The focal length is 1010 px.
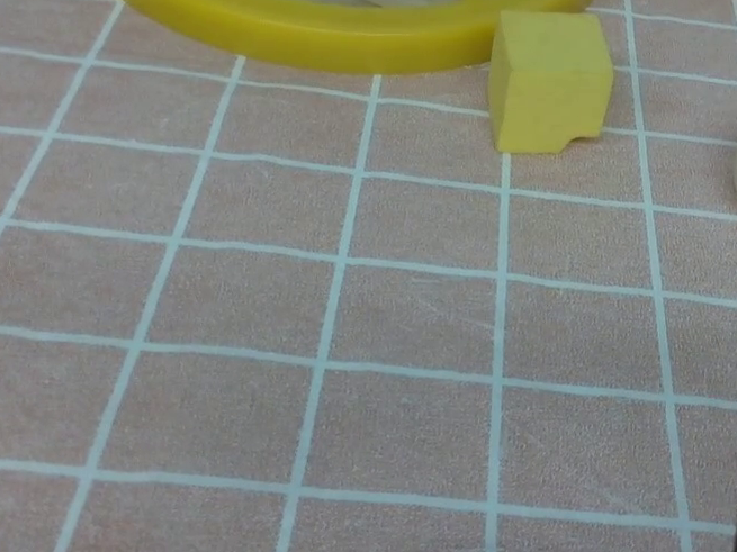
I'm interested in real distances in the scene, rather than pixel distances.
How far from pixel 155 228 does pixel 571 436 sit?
0.138 metres

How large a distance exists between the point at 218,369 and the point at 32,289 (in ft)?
0.192

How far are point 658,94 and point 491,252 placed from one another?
0.370 feet

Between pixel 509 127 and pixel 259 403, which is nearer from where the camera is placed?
pixel 259 403

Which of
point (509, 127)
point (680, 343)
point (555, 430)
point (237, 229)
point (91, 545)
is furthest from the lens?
point (509, 127)

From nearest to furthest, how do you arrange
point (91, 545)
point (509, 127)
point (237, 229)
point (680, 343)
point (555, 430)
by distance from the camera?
1. point (91, 545)
2. point (555, 430)
3. point (680, 343)
4. point (237, 229)
5. point (509, 127)

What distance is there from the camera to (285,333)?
28.9 centimetres

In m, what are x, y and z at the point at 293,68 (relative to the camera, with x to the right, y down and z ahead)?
(-0.027, -0.076, 0.375)

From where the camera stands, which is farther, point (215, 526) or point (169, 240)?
point (169, 240)

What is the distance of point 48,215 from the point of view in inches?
12.44

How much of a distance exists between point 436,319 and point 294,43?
0.129 metres

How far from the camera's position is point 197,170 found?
0.334 meters

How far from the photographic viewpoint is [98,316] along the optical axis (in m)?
0.289

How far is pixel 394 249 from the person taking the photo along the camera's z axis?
0.314 meters

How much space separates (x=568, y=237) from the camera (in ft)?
1.054

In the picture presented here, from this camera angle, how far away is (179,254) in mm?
307

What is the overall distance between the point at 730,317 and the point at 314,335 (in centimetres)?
12.6

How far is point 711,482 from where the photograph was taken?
0.851 ft

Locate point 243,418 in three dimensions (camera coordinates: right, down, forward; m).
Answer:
(-0.032, 0.037, 0.268)

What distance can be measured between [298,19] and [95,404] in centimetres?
16.3

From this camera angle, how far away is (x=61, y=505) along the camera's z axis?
0.815ft

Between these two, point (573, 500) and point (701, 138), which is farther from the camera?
point (701, 138)

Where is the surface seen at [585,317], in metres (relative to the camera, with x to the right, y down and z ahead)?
(0.065, 0.012, 0.298)
